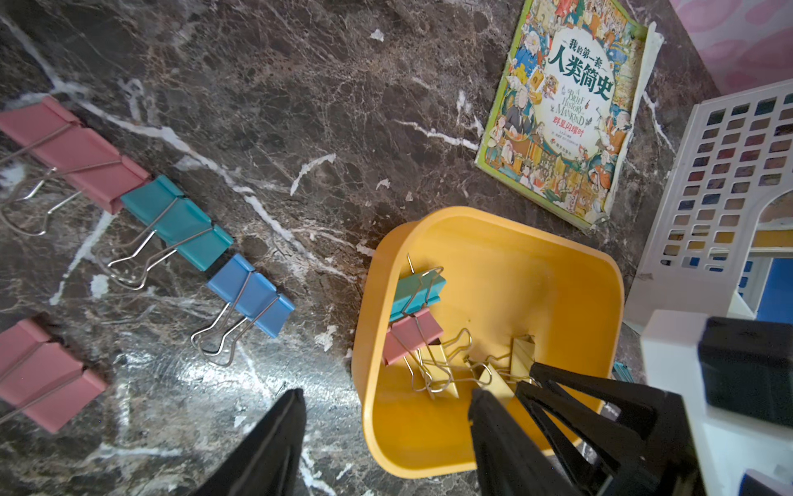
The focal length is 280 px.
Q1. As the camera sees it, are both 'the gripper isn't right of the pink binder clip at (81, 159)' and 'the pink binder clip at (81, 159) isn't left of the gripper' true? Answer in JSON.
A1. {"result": "no"}

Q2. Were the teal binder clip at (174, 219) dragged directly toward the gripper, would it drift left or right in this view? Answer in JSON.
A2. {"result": "right"}

